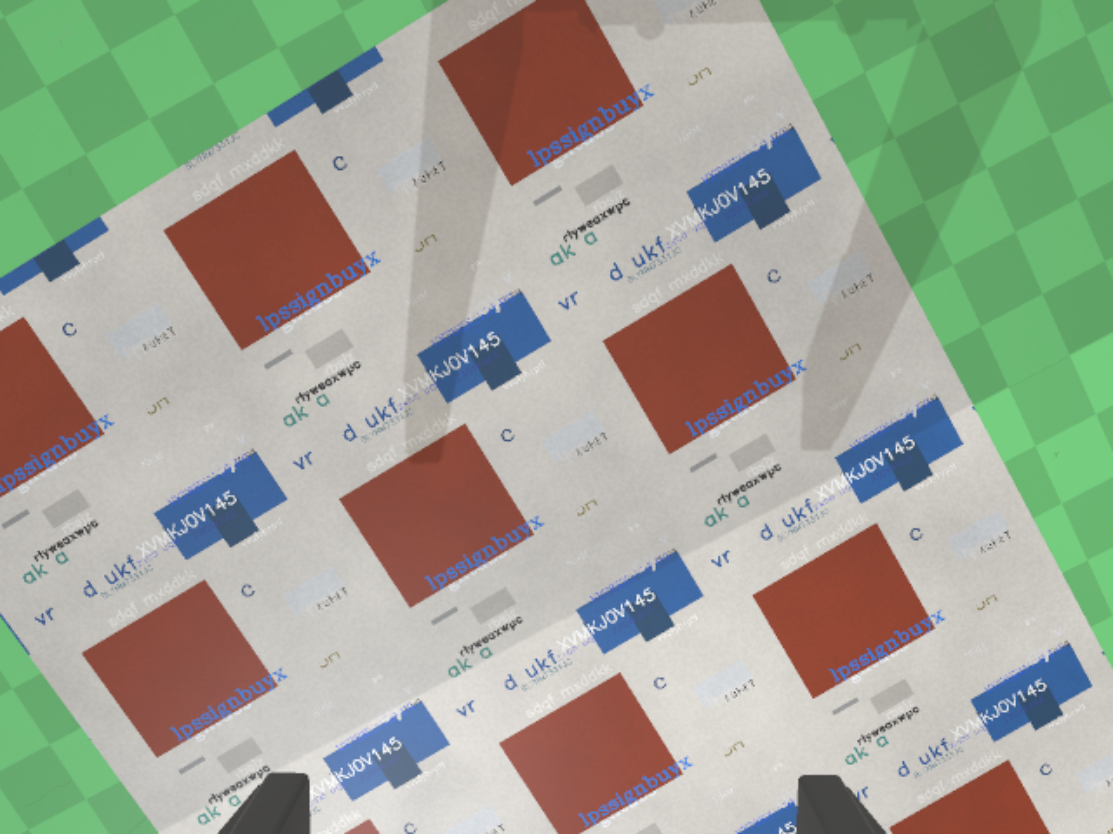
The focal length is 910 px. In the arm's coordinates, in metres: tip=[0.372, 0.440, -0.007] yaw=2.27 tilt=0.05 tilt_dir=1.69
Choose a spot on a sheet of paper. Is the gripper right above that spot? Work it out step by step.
Sheet of paper: at (531, 464)
Going straight down, the gripper lands at: (541, 648)
Offset right in the image ≈ -0.002 m
Offset up in the image ≈ 0.042 m
Image right, in the arm's axes = (cos(yaw), sin(yaw)) = (cos(2.27), sin(2.27)) = (-0.644, 0.765)
Image up, in the arm's axes = (-sin(yaw), cos(yaw)) = (-0.765, -0.644)
Move = offset right × image right + offset up × image up = -0.002 × (-0.644, 0.765) + 0.042 × (-0.765, -0.644) = (-0.031, -0.029) m
Target = tip + move = (0.372, 0.440) + (-0.031, -0.029) = (0.341, 0.411) m
Length of the move = √((-0.031)² + (-0.029)²) = 0.042 m
Lined up (within 0.02 m)? 0.042 ≥ 0.02, so no
